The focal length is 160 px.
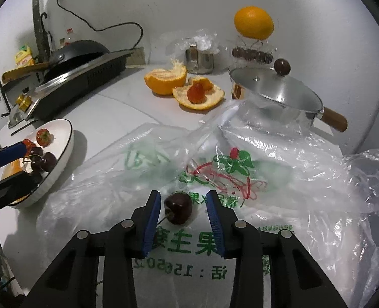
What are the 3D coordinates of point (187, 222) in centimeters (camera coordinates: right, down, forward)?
(-0.2, 6.3, 13.3)

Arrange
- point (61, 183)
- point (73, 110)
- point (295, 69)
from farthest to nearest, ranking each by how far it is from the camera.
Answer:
point (295, 69) → point (73, 110) → point (61, 183)

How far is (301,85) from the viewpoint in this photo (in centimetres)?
20.9

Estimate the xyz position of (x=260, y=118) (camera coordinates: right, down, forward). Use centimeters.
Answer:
(5.6, -2.8, 11.0)

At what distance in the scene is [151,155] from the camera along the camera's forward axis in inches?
4.73

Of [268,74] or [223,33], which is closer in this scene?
[268,74]

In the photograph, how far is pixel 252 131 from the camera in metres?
0.115

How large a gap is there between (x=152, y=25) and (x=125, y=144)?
1.821ft

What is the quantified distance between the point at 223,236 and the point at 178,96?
0.238m

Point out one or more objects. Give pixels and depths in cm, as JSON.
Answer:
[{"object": "cherry", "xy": [178, 208], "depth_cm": 12.1}]

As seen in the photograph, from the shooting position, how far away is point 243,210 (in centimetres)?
14.0

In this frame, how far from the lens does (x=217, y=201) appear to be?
0.101m

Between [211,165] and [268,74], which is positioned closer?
[211,165]

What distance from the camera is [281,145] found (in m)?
0.108

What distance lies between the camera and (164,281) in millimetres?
95

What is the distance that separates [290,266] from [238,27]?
0.400 m

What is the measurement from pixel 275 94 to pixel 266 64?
110 millimetres

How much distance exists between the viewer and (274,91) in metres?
0.228
